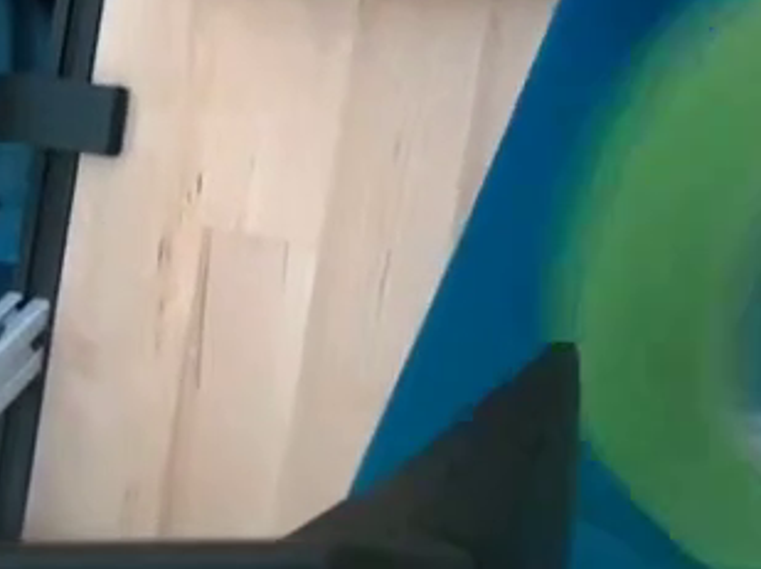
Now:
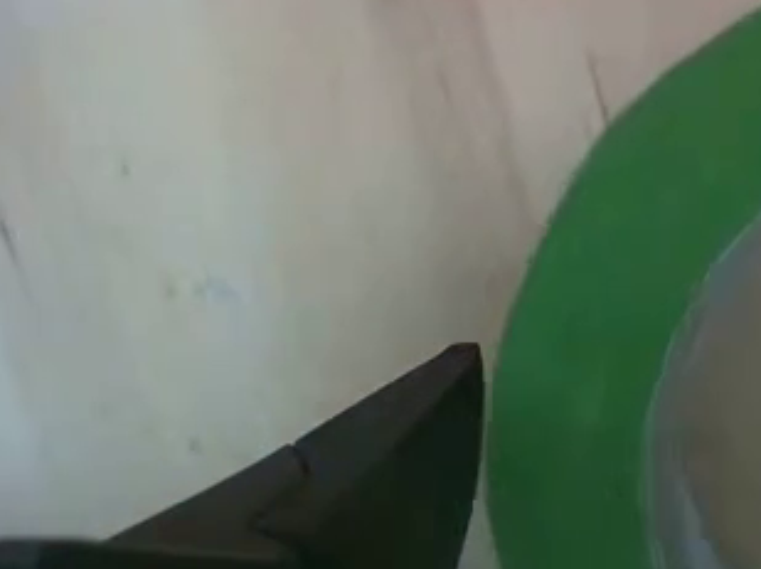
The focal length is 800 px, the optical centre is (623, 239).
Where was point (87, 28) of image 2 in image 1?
out of view
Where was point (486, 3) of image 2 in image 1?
out of view
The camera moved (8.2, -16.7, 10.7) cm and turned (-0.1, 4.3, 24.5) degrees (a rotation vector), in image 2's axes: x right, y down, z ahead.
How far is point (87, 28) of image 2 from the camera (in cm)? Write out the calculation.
Same point in image 1: out of view, so can't triangulate
Depth ≈ 12.6 cm
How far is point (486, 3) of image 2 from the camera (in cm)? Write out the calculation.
Same point in image 1: out of view, so can't triangulate
Depth ≈ 11.8 cm
